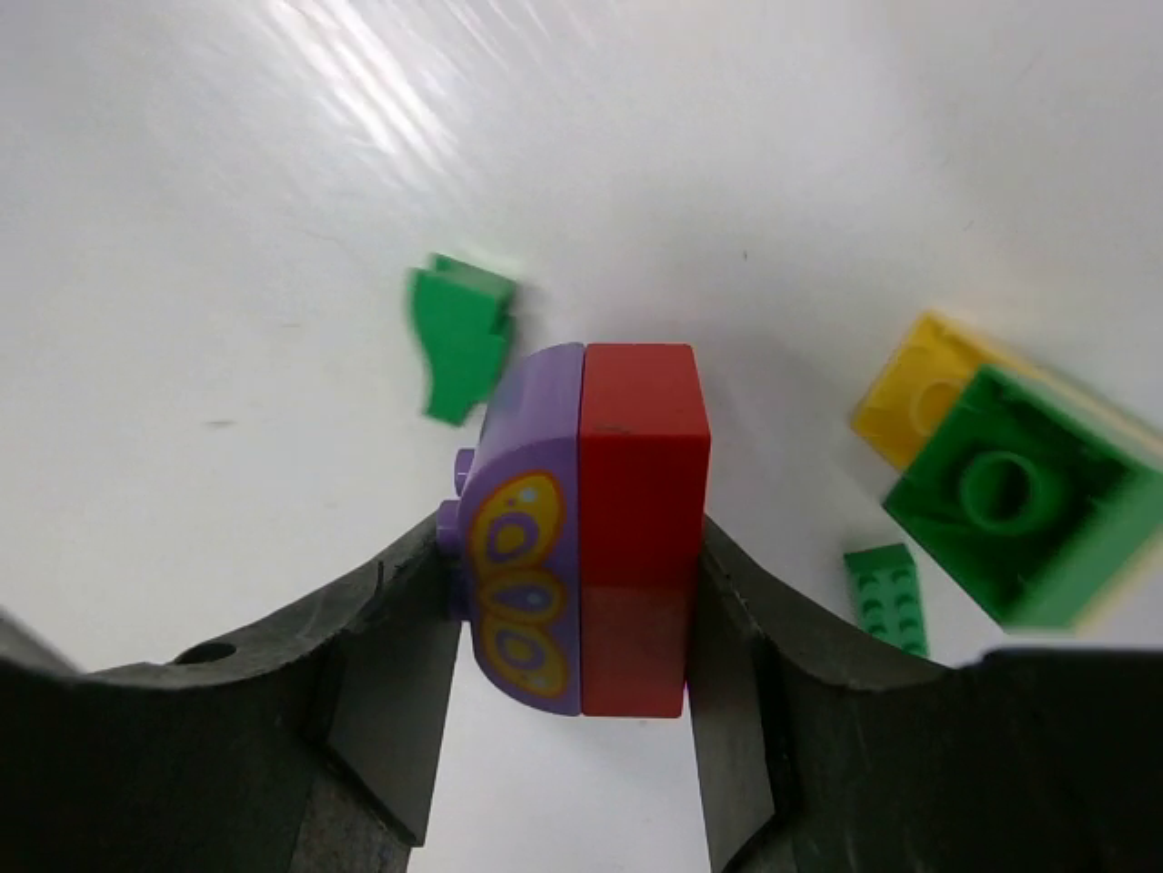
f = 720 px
Query: If the camera were focused on the purple lego located at column 511, row 528, would switching to the small green brick located at column 882, row 573 mean focusing nearer? Return JSON.
Result: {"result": "no"}
Query: Making a two-panel strip of the purple lego located at column 511, row 528 and the small green brick located at column 882, row 573 arranged as they are in the photo, which panel goes on the right, the small green brick located at column 882, row 573 or the purple lego located at column 511, row 528? Return JSON.
Result: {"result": "the small green brick"}
Query: To push the small green brick located at column 882, row 573 toward the purple lego located at column 511, row 528, which side of the small green brick located at column 882, row 573 does my hand go on, right or left, from the camera's view? Return JSON.
Result: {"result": "right"}
Query: Judging sizes from this photo as if everything were the same distance away, would you overestimate or underestimate the size of the small green brick located at column 882, row 573 relative to the purple lego located at column 511, row 528? Return JSON.
Result: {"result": "underestimate"}
